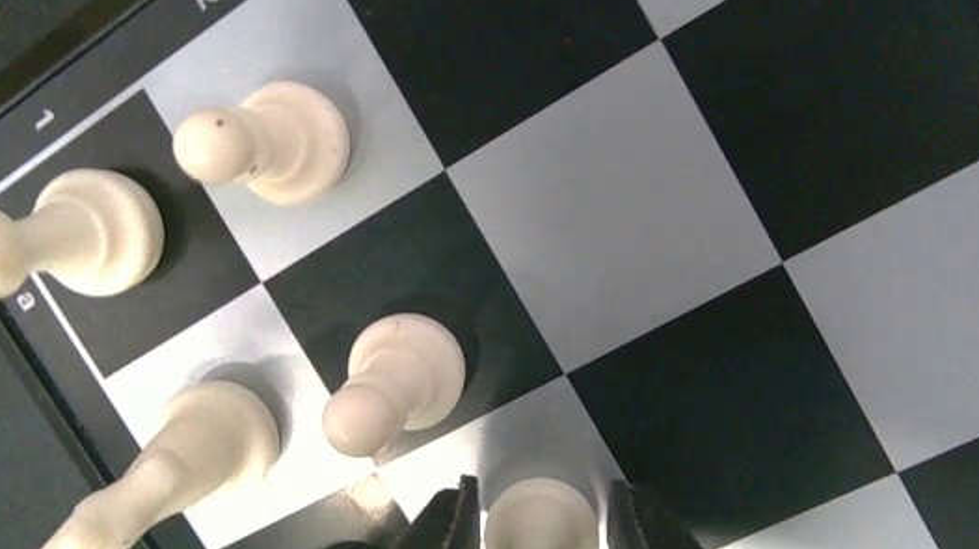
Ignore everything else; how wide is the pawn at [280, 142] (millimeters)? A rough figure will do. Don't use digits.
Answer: fourteen millimetres
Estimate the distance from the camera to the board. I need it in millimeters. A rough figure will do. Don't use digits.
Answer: ninety millimetres
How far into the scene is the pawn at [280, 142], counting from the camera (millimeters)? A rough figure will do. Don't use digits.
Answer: eighty-six millimetres
